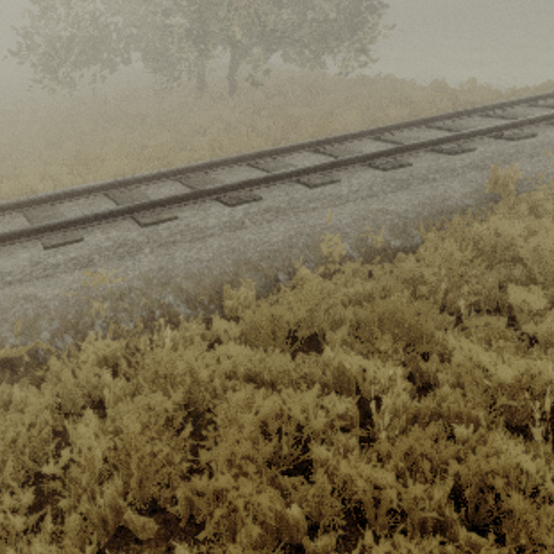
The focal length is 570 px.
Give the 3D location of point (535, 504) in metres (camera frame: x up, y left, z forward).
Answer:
(-1.48, -1.62, 4.11)

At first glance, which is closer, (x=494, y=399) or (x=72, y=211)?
(x=494, y=399)

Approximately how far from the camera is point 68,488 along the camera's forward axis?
4278 millimetres

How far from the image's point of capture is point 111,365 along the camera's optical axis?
19.1 ft

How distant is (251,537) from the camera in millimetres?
3718

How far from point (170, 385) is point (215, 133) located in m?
11.7

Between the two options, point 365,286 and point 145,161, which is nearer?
point 365,286

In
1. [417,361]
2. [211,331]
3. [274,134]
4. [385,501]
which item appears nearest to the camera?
[385,501]

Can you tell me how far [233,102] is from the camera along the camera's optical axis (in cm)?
1897

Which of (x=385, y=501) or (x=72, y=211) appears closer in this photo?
(x=385, y=501)

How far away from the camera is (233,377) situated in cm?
551

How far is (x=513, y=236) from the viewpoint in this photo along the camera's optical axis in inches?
301

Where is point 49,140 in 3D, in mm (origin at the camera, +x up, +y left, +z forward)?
(4041, 6711, 15896)

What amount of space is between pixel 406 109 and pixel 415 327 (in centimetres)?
1137

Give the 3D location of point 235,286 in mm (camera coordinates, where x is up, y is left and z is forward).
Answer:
(-119, 543, 6933)

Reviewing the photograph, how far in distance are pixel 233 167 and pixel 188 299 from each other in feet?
14.6

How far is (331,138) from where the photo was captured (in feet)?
37.5

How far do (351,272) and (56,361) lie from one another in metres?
3.55

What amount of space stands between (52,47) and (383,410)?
17276 millimetres

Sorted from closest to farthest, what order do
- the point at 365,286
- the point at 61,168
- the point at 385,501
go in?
the point at 385,501 → the point at 365,286 → the point at 61,168

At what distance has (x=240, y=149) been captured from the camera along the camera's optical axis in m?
13.5

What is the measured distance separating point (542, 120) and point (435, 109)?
11.6 ft
